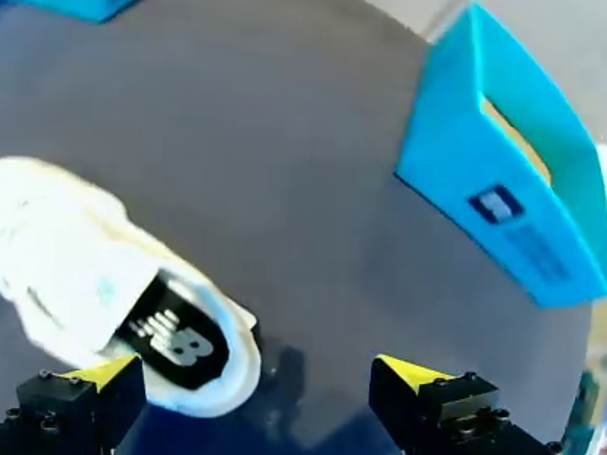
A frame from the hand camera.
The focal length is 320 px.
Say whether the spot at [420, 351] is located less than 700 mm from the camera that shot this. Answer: Yes.
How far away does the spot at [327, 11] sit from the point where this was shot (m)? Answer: Approx. 0.412 m.
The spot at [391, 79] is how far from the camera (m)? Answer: Approx. 0.406 m.
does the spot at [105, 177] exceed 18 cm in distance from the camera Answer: Yes.
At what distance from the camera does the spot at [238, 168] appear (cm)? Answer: Approx. 29.2 cm.
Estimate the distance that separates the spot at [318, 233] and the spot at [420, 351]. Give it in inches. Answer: Approx. 6.7 in.
